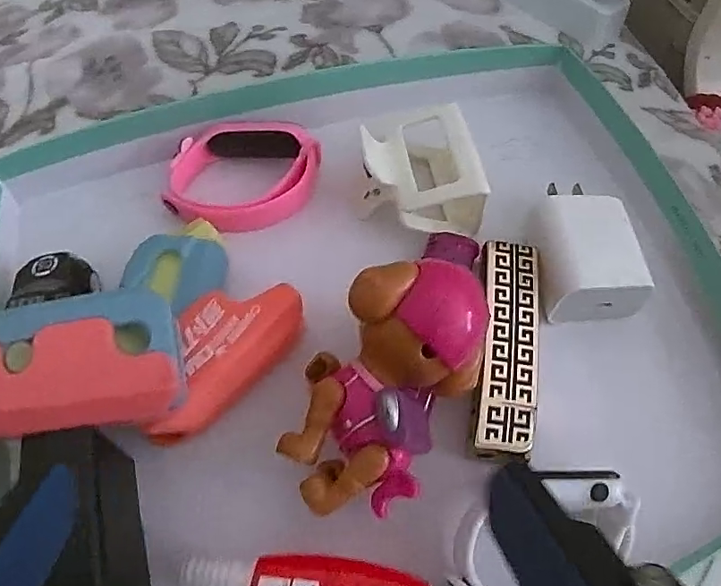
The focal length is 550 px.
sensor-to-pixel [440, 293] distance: 15.5 centimetres
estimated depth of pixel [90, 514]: 12.8 centimetres
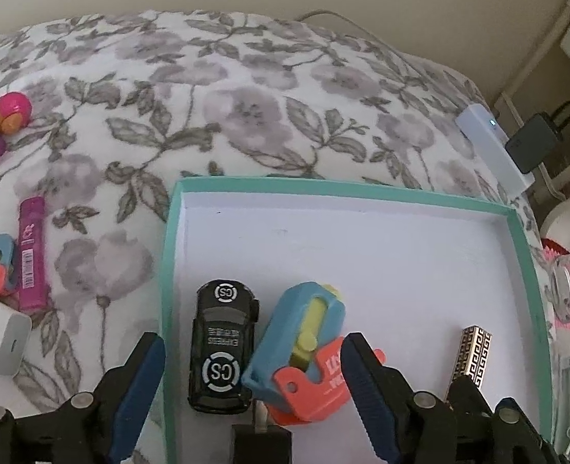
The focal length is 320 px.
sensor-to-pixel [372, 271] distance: 21.0 centimetres
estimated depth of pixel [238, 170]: 22.6 centimetres
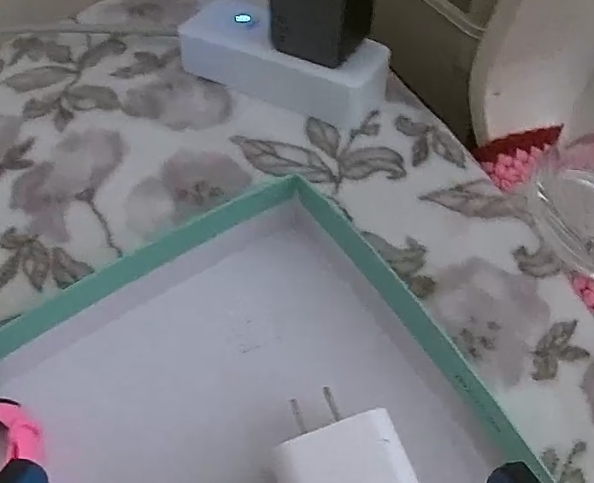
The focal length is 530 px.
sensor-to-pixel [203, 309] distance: 21.2 centimetres
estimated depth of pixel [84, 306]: 19.4 centimetres
